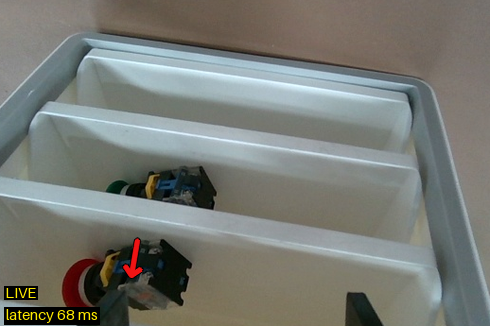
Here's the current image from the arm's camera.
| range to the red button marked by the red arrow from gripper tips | 8.3 cm |
